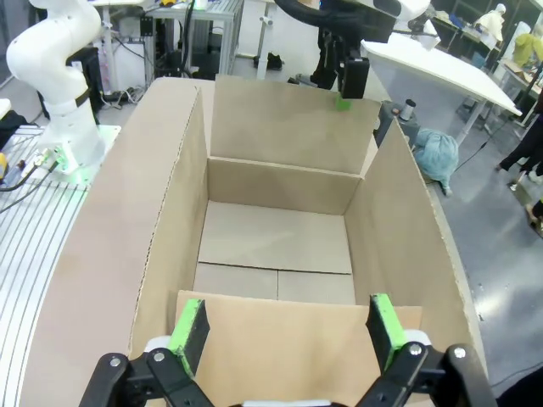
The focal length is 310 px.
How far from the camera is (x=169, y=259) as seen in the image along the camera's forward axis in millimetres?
261

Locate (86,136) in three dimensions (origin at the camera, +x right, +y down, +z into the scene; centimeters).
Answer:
(-45.6, -18.5, 64.5)

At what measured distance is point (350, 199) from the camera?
1.694ft

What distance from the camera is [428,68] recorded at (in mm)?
1244

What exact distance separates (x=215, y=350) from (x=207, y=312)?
3.5 cm

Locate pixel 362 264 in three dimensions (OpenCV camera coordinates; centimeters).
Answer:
(13.7, 7.9, 44.2)

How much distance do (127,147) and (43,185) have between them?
30.8cm

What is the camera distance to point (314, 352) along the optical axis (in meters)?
0.253

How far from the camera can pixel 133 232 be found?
456 millimetres

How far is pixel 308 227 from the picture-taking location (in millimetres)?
516

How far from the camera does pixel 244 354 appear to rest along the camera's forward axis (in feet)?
0.803

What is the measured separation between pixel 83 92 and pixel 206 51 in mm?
1951

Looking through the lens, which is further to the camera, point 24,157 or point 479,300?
point 479,300

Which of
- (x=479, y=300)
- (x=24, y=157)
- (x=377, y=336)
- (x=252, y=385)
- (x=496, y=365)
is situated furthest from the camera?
(x=479, y=300)

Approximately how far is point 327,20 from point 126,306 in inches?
17.21

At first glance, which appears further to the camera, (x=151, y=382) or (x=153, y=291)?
(x=153, y=291)

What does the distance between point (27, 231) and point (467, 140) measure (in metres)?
3.294

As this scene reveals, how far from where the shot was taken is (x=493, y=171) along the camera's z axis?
7.581ft

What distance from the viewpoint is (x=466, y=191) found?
202.7cm

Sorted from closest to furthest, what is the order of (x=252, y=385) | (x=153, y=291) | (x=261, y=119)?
(x=153, y=291), (x=252, y=385), (x=261, y=119)

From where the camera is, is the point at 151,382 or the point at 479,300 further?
the point at 479,300

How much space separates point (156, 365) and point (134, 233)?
410 millimetres

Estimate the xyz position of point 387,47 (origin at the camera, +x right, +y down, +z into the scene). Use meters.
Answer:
(0.574, -0.820, 1.292)
